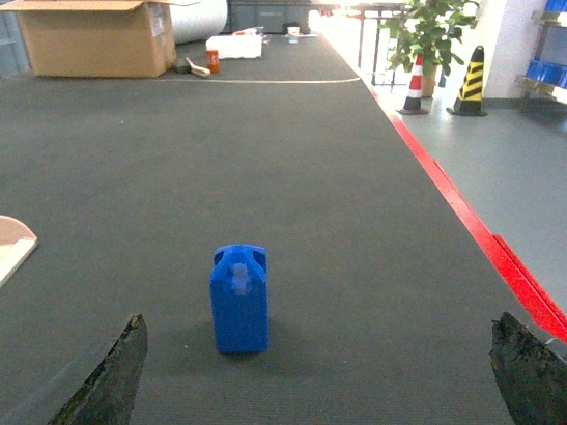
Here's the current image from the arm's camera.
Taking depth into account, the point at x=279, y=406 and the point at x=96, y=90 are 49.5 inches apart.
The range from the camera to the point at x=442, y=209 is 24.4 inches.
The point at x=246, y=181 and the point at x=96, y=90 differ in depth, and the closer of them is the point at x=246, y=181.
From the look of it, the point at x=195, y=157 is 31.7 inches from the camera.
From the point at x=139, y=8 to the point at x=246, y=181 it is 39.0 inches.
The point at x=139, y=8 is at a depth of 53.4 inches.
Going straight from the point at x=442, y=209 to the point at x=195, y=157 covers 18.1 inches.
Of the point at x=279, y=406 and the point at x=396, y=173, the one in front from the camera's view is the point at x=279, y=406.
